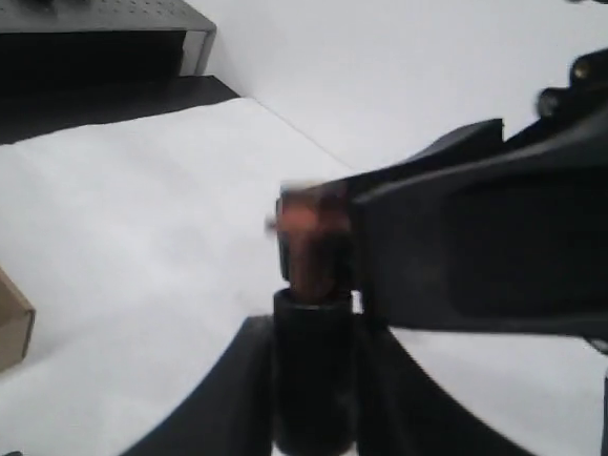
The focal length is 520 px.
Question: Pick the farther one: the spot at pixel (444, 37) or the spot at pixel (167, 384). Use a full sentence.
Answer: Between the spot at pixel (444, 37) and the spot at pixel (167, 384), the more distant from the lens is the spot at pixel (444, 37).

Question: Give me the depth of the spot at pixel (469, 308). Use a full sentence.
Answer: The estimated depth of the spot at pixel (469, 308) from the camera is 98 millimetres.

Question: Estimate depth: the spot at pixel (409, 232). Use a full sentence.
Answer: Relative to the camera, the spot at pixel (409, 232) sits at a depth of 98 millimetres.

Question: Is the spot at pixel (134, 385) further away from the camera than the spot at pixel (425, 411)?
Answer: Yes

Question: For this image, determine the depth of the spot at pixel (489, 289). Use a full sentence.
Answer: Relative to the camera, the spot at pixel (489, 289) sits at a depth of 97 millimetres.

Question: Roughly how far is the spot at pixel (425, 411) from the spot at pixel (409, 232) in the actual scene? Use a full sentence.
Answer: Taking depth into account, the spot at pixel (425, 411) and the spot at pixel (409, 232) are 33 millimetres apart.

